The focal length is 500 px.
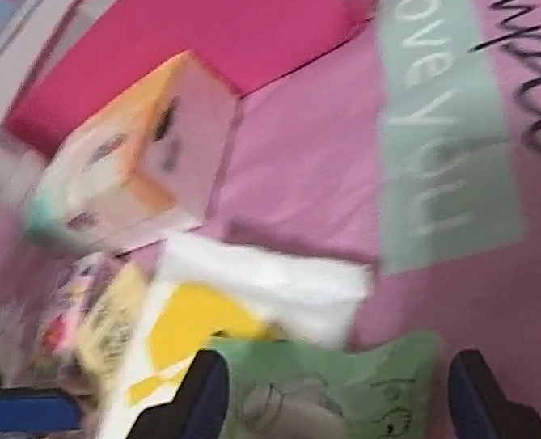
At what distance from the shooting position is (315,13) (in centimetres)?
22.8

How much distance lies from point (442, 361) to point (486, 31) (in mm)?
134

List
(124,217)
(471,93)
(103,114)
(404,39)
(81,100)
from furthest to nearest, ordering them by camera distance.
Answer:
(81,100)
(103,114)
(124,217)
(404,39)
(471,93)

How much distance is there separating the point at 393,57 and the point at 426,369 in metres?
0.142

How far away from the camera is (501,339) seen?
11.5 centimetres

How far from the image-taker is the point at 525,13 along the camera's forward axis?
6.62 inches

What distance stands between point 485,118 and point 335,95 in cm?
8.5

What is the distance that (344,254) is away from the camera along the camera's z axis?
169 millimetres

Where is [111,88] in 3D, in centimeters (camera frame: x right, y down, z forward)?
(-9.9, -8.0, 28.8)

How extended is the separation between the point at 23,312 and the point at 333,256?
1.019 ft

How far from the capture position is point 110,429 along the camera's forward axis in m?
0.157

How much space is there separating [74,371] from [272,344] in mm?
123

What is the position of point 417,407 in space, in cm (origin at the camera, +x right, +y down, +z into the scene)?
(3.7, 4.8, 11.7)

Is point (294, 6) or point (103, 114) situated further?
point (103, 114)

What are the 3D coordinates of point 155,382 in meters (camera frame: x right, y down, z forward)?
(-0.039, 0.053, 0.157)

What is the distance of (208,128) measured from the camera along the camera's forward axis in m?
0.258

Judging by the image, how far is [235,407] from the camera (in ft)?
0.441

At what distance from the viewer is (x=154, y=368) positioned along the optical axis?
160mm

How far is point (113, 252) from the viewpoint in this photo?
276 mm

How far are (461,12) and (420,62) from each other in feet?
0.108

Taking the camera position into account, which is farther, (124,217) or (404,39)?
(124,217)

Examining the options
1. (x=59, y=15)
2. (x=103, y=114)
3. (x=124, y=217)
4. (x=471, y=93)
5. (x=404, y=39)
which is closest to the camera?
(x=471, y=93)

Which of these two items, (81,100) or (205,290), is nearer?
(205,290)
